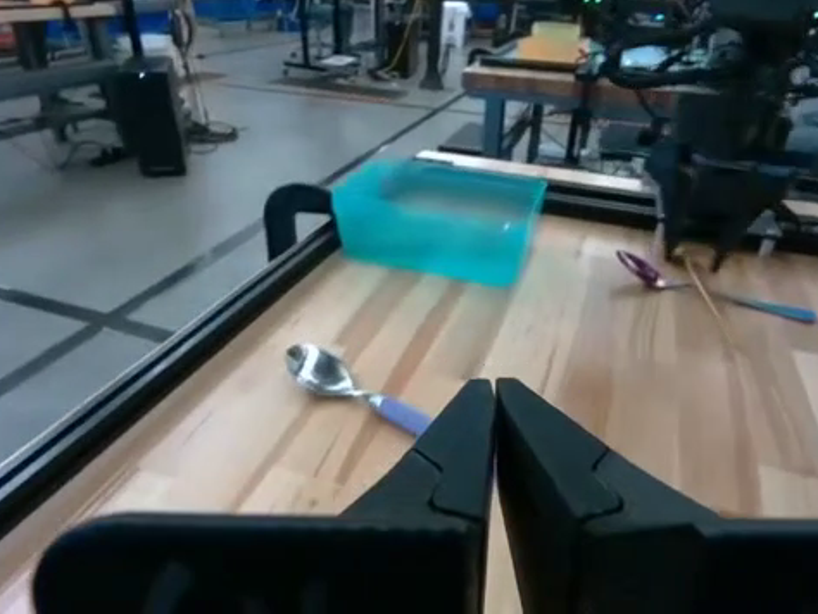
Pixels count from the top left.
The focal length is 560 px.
Operator: Imagine sliding the purple spoon @ (641, 268) to where the teal plastic tray @ (434, 218) is: how far left/right, up/down and forward/back does it go, by the camera's axes? Answer in centimeters.
Robot: 19.7 centimetres left / 4.1 centimetres up / 4.0 centimetres back
Operator: Is a finger opening of 40 centimetres wide enough for the teal plastic tray @ (434, 218)?
Robot: Yes
